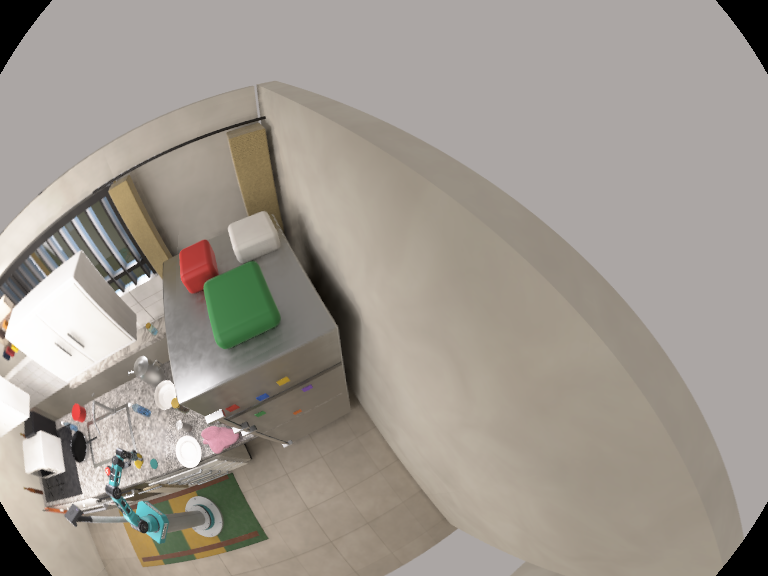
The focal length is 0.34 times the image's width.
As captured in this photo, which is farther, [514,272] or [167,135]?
[167,135]

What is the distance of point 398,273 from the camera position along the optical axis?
2.412ft

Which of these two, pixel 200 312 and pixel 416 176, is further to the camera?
pixel 200 312

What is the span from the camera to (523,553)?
2.386 feet

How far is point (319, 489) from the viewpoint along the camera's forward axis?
2.02m

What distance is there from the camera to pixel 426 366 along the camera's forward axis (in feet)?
2.72

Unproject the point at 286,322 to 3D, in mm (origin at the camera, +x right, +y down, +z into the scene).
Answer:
(-421, 149, 1086)

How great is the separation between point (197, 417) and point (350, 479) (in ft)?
5.05

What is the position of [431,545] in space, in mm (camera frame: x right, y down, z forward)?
(467, 2534, 1696)

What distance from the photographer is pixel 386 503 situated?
6.510ft

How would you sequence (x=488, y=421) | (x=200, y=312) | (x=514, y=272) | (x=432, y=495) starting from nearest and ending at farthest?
(x=514, y=272)
(x=488, y=421)
(x=200, y=312)
(x=432, y=495)

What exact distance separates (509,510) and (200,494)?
293.8 centimetres

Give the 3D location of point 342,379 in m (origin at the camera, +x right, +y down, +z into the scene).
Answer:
(-0.267, 0.589, 1.623)

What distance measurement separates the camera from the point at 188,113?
3.634ft

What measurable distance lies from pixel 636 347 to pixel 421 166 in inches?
20.81

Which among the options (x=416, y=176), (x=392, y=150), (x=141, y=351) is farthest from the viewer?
(x=141, y=351)

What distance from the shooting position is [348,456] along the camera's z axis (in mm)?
2265

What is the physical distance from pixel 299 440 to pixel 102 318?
212.2 cm

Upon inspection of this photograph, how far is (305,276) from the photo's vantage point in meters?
1.25

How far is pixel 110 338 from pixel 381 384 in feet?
5.72

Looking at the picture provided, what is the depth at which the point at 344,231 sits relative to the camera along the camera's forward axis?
95.9 cm

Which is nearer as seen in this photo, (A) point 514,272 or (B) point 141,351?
(A) point 514,272

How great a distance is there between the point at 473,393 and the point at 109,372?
3807 mm
